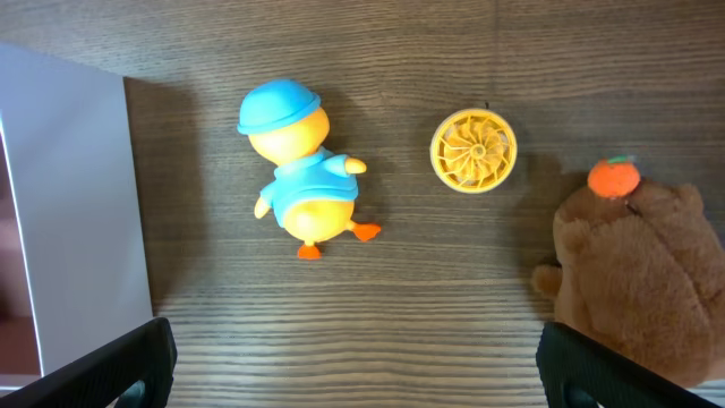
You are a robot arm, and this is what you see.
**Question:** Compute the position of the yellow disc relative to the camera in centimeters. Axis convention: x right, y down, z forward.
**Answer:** [6.9, -3.8, 22.2]

